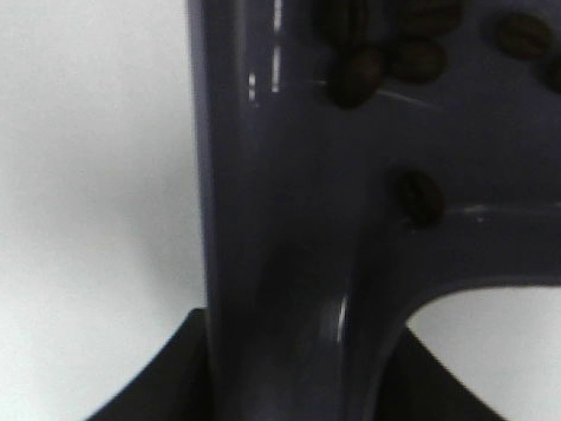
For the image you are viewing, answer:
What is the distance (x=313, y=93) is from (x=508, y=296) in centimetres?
6.6

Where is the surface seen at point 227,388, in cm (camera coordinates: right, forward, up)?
(-1.2, 13.2, -4.0)

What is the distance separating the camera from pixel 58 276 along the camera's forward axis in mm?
137

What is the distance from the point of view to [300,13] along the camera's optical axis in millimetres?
112

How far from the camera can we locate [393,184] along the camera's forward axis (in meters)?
0.125

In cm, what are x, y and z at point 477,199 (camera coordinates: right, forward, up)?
(4.3, 12.6, 0.2)

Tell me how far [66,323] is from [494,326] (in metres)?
0.103

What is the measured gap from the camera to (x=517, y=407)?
0.153m

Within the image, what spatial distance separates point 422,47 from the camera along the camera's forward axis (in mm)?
109

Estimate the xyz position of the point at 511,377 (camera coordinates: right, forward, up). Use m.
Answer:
(0.058, 0.148, -0.042)

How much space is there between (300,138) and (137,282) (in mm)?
52

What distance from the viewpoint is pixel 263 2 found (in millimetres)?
112

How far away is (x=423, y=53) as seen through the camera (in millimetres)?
109

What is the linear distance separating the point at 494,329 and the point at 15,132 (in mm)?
116

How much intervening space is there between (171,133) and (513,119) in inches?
2.77

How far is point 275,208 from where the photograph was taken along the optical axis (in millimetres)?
129

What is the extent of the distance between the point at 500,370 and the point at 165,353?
90 millimetres

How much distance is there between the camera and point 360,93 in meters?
0.112
